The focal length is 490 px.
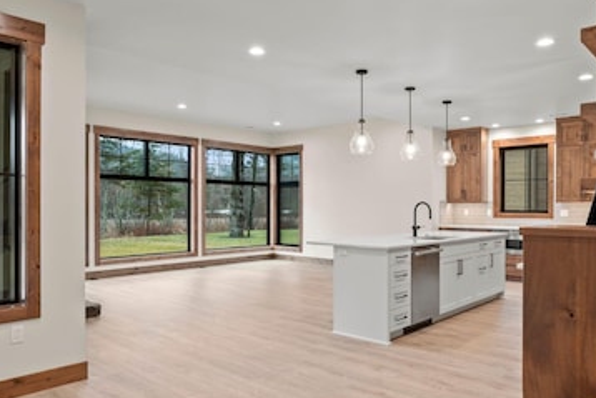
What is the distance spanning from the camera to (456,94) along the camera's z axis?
21.4ft

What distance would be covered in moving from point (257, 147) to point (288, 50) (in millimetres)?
5977

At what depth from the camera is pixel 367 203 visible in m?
9.26

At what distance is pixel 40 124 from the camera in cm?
345

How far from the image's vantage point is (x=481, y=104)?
714cm

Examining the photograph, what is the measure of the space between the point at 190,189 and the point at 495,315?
245 inches

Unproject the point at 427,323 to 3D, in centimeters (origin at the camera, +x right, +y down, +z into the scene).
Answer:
(136, 131, 502)

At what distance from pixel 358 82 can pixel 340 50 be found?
4.24ft

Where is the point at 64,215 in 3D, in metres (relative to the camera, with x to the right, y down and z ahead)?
(-1.67, 0.12, 3.57)

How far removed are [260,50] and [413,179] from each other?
196 inches

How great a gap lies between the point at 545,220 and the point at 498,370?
5.93 m

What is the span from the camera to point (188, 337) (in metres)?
4.68

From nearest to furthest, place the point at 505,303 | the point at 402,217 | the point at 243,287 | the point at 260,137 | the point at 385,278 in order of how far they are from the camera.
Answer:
the point at 385,278 < the point at 505,303 < the point at 243,287 < the point at 402,217 < the point at 260,137

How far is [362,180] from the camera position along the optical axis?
30.7ft

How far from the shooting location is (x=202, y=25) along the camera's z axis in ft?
13.7

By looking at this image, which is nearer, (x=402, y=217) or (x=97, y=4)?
(x=97, y=4)

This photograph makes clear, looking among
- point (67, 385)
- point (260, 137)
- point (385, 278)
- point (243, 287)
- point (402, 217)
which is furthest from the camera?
point (260, 137)

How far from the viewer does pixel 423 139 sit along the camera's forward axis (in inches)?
360

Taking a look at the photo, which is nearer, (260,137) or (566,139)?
(566,139)

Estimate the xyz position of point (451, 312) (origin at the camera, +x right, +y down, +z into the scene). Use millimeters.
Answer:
(1761, 1291, 5421)

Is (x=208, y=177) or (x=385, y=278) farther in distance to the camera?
(x=208, y=177)

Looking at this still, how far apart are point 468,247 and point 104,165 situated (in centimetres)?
615

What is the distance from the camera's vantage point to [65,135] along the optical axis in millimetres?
3571
